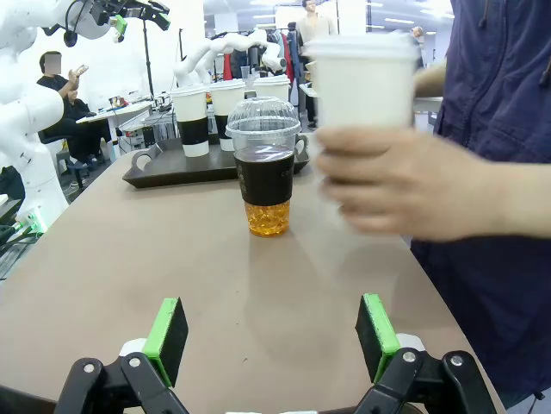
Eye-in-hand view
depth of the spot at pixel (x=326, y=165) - 22.9 centimetres
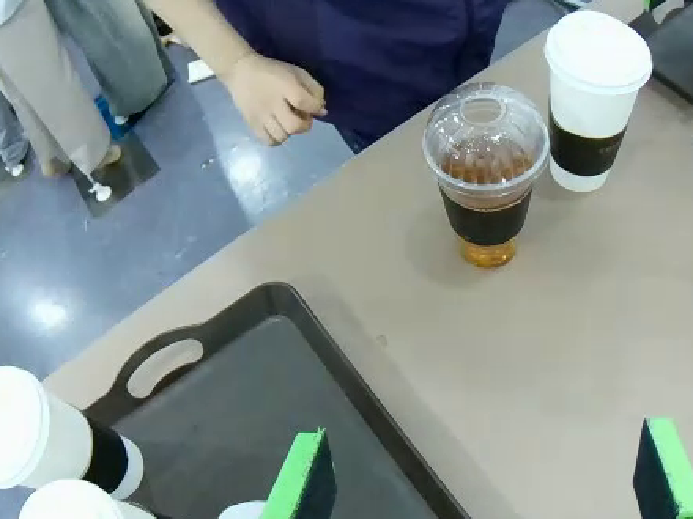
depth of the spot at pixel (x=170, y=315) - 55.5 centimetres
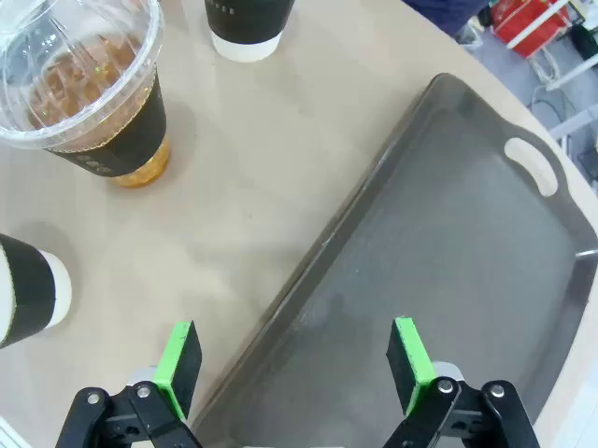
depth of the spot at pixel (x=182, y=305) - 23.3 centimetres
